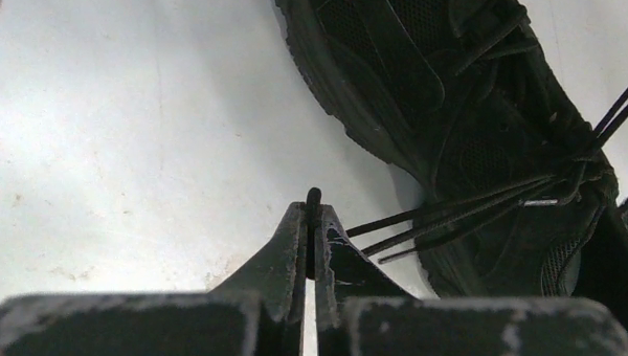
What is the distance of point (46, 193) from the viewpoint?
0.569ft

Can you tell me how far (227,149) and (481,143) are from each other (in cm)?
11.1

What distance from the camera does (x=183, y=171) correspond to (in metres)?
0.199

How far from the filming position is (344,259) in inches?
3.76

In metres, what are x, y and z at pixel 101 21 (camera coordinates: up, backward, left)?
(0.060, -0.171, 0.082)

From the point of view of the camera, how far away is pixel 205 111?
0.198 meters

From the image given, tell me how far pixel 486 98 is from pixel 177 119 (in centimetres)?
12.8

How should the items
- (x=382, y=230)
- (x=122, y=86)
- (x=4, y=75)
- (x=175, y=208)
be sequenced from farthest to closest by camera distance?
1. (x=382, y=230)
2. (x=175, y=208)
3. (x=122, y=86)
4. (x=4, y=75)

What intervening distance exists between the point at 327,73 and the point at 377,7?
42 mm

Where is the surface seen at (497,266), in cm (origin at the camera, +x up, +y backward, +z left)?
(-4.4, -22.3, -9.1)

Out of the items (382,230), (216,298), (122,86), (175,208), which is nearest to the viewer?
(216,298)

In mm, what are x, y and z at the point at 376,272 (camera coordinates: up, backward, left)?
(-19, -89, -12)

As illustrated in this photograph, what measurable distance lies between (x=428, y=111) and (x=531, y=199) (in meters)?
0.061

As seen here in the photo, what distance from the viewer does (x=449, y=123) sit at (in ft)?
0.597

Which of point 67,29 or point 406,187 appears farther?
point 406,187

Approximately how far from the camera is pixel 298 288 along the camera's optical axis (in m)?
0.081

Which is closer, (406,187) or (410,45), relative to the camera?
(410,45)

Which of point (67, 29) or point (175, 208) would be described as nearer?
point (67, 29)

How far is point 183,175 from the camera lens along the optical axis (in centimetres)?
19.9

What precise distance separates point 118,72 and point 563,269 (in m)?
0.210

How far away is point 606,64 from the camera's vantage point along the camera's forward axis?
358 millimetres

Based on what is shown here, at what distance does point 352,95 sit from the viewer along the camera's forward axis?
198 millimetres
